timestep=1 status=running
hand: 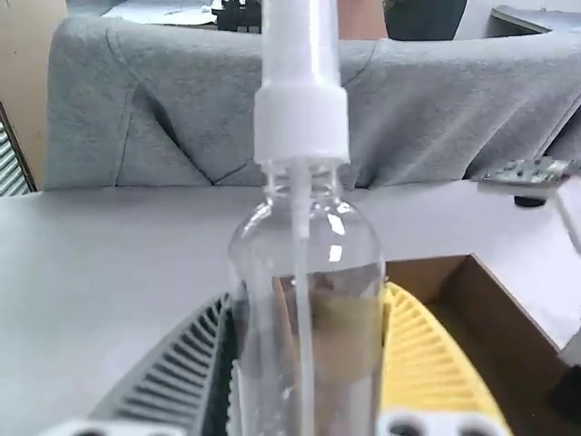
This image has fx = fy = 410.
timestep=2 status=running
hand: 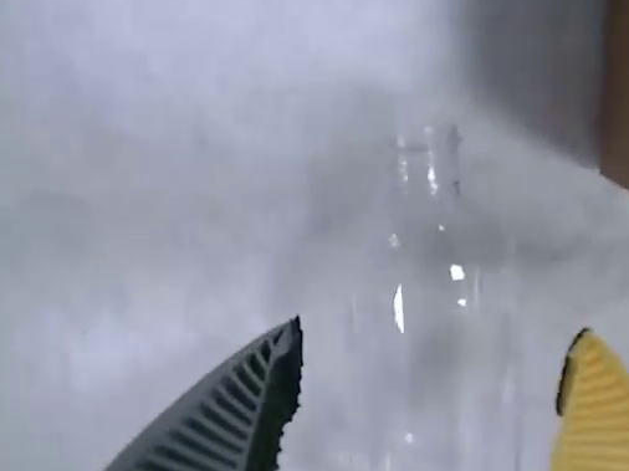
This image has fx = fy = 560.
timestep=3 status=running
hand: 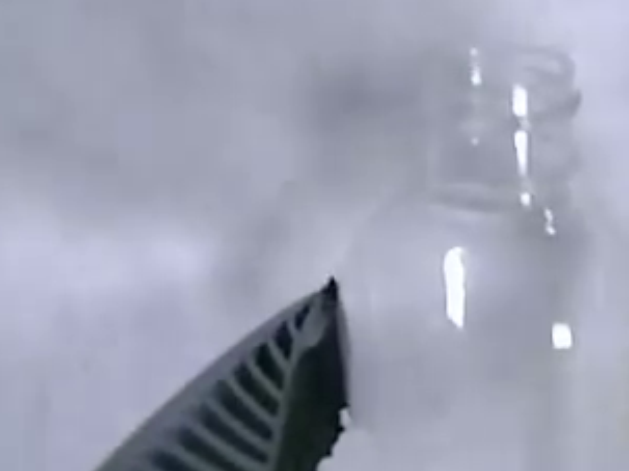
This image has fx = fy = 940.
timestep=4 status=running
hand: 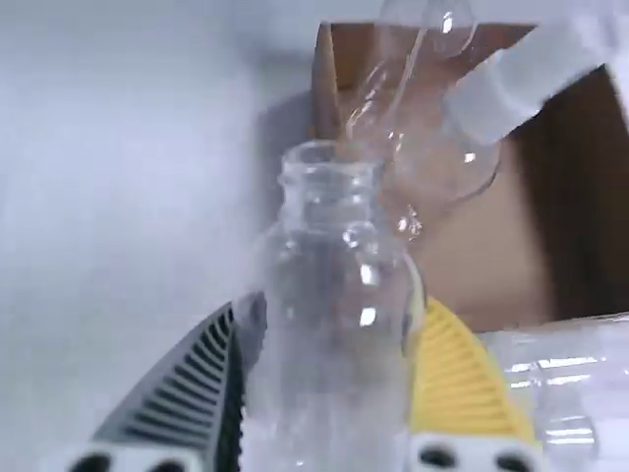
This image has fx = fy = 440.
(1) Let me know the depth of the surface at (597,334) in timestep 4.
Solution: About 0.249m.
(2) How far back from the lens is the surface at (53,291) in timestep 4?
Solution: About 0.227m.
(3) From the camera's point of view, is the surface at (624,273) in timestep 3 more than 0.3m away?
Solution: No.
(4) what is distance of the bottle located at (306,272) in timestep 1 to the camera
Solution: About 0.097m.
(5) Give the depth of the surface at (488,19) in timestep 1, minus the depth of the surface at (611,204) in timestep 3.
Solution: 1.853m.
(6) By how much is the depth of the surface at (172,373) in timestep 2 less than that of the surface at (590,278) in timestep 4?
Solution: 0.095m.
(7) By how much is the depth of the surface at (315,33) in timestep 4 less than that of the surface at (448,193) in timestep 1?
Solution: 0.188m.
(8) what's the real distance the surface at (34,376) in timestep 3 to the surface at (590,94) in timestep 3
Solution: About 0.095m.
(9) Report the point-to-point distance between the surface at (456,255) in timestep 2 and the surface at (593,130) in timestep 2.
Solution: About 0.045m.
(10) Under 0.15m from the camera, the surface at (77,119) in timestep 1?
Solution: No.
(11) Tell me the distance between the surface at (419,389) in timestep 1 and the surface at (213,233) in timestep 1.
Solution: About 0.351m.
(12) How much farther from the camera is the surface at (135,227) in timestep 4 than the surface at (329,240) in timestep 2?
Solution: 0.096m.
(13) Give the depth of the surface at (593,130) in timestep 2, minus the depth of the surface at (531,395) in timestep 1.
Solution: -0.120m.
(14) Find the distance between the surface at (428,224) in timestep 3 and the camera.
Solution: About 0.127m.
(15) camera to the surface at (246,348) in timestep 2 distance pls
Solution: About 0.118m.
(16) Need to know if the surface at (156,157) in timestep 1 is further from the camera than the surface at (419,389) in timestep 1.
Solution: Yes.
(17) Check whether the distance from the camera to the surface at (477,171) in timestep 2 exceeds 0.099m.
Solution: Yes.
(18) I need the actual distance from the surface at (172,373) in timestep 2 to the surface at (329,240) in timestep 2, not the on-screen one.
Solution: About 0.059m.
